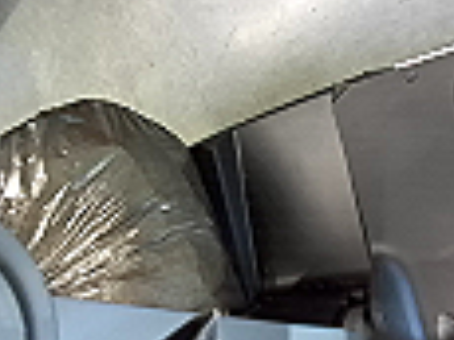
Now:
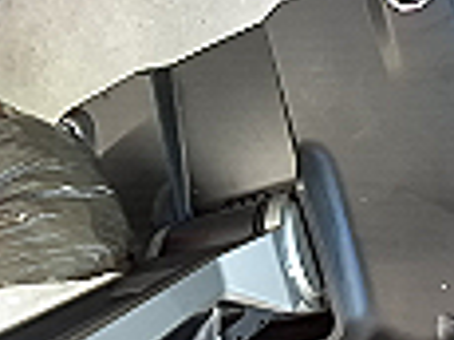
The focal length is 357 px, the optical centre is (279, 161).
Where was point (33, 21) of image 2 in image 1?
out of view
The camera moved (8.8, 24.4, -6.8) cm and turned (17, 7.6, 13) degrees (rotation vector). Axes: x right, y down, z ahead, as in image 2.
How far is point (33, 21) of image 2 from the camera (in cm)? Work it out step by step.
Same point in image 1: out of view, so can't triangulate
Estimated depth ≈ 97.8 cm
